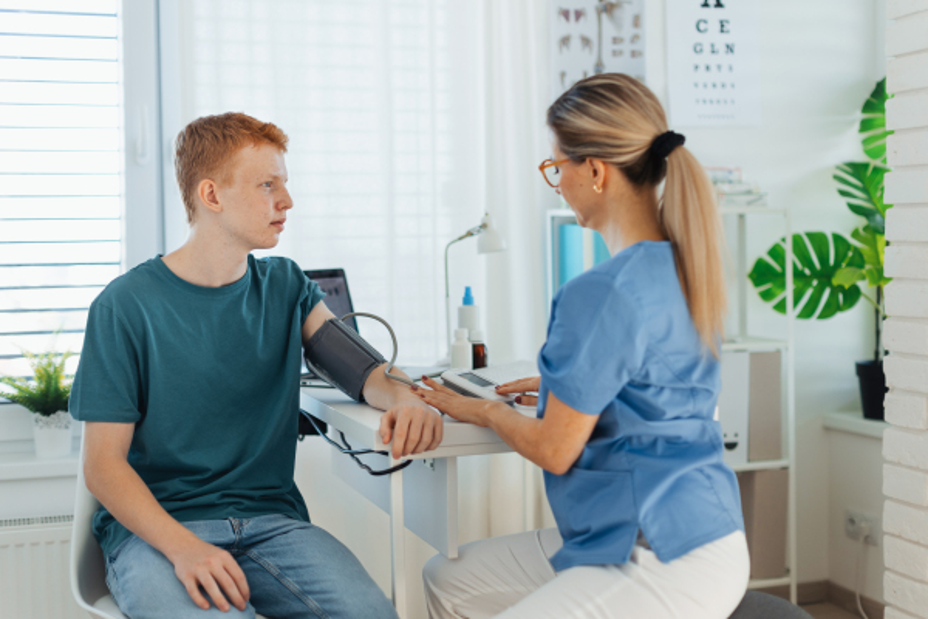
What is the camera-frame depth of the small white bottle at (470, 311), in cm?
209.2
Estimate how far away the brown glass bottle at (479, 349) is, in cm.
198.2
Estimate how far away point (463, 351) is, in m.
1.941
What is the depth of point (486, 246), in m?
2.162
